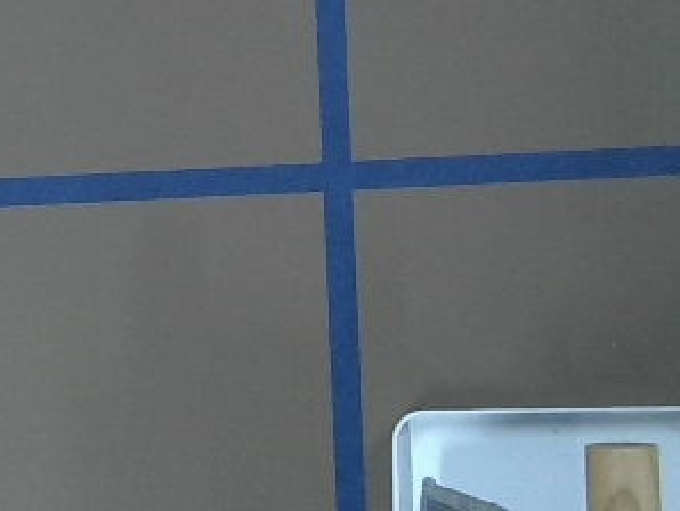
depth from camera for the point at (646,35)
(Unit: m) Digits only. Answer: 0.377
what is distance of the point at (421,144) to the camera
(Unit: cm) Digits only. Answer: 36.9
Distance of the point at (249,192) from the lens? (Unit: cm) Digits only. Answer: 36.4
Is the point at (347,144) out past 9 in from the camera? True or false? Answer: True.
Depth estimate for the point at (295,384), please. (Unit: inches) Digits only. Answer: 14.2
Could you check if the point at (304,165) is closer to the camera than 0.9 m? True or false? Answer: True.
